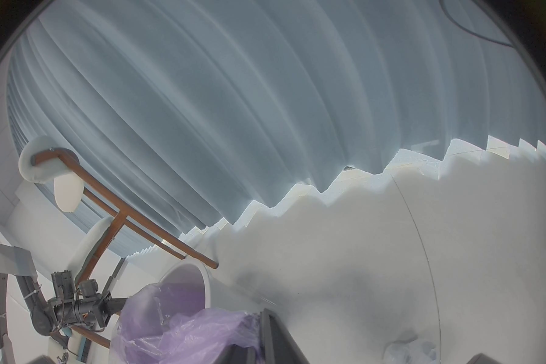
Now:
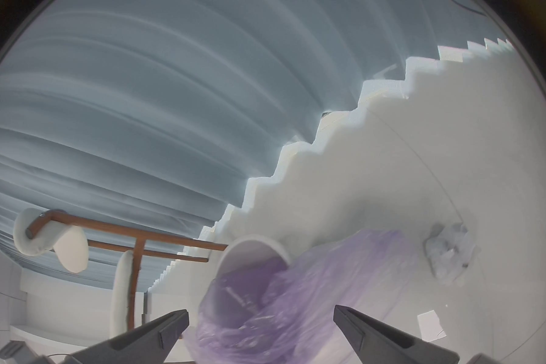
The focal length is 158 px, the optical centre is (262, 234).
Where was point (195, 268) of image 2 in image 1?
[170, 260]
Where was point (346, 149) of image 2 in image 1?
[352, 212]
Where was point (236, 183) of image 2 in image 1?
[238, 200]
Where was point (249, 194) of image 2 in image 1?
[246, 215]
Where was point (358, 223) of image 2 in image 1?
[329, 293]
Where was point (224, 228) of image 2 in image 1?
[212, 236]
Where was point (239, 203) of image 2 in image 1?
[232, 220]
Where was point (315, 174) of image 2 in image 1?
[312, 224]
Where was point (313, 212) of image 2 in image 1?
[292, 261]
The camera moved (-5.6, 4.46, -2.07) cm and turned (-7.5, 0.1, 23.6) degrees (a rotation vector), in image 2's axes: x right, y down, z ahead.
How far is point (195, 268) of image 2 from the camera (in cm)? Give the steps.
Same point in image 1: (170, 260)
Lens distortion: too large to triangulate
Depth by eye ≈ 98.4 cm
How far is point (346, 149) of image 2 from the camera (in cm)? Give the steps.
Same point in image 1: (352, 212)
Lens distortion: too large to triangulate
Depth by eye ≈ 39.5 cm
